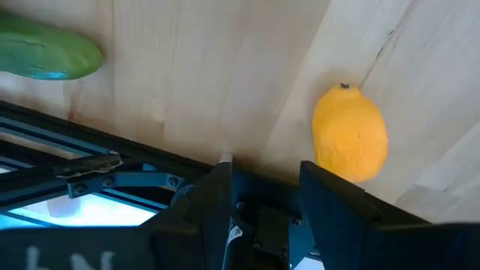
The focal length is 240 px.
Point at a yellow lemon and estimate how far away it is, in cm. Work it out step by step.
Pixel: (350, 142)
Endpoints: (312, 135), (386, 131)
Span in the image = √((386 - 312)² + (135 - 131)²) = 74 px
True span ≈ 4.7 cm
Depth = focal length · true span / span in the image = 240 · 4.7 / 74 = 15.2 cm
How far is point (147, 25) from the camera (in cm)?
17.4
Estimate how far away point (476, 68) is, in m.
0.158
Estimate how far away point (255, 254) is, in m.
0.182
